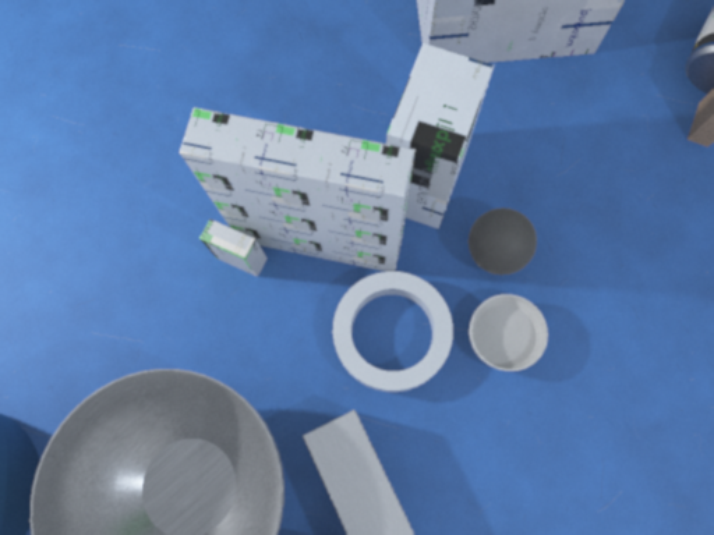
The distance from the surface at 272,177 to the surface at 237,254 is 133 mm.
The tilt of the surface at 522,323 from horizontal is 1 deg.
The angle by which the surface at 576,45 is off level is 90 deg.
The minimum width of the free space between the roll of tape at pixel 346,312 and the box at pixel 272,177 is 5 mm.
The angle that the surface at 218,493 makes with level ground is 0 deg.
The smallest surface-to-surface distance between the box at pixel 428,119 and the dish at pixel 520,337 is 86 mm.
